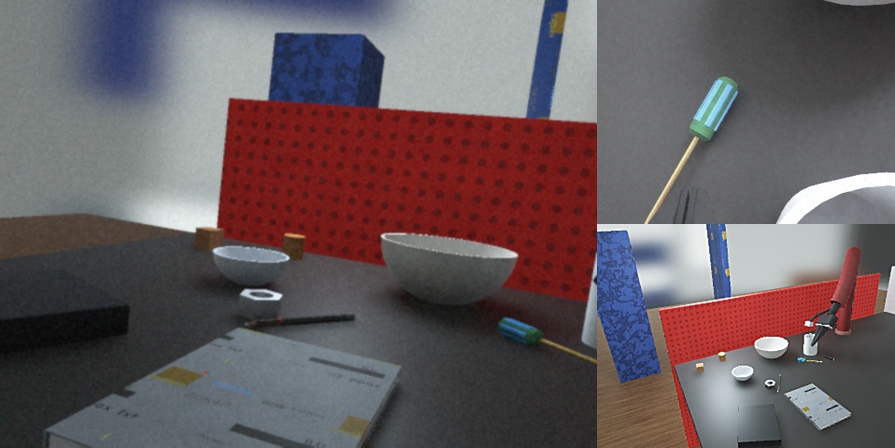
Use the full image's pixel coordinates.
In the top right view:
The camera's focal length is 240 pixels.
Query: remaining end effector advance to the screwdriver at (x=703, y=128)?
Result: Still 2.8 inches.
